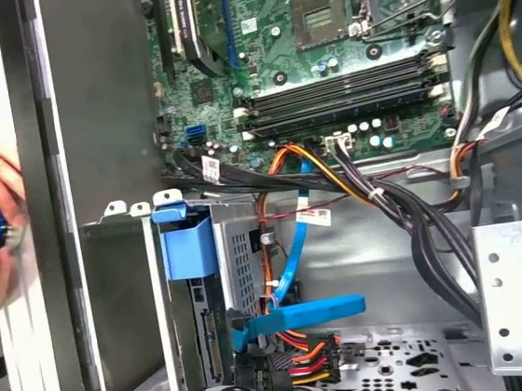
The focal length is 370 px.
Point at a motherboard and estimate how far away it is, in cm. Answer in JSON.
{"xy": [254, 74], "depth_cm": 31.8}
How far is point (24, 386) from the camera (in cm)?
47.1
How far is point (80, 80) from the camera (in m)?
0.237
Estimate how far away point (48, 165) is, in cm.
20.4
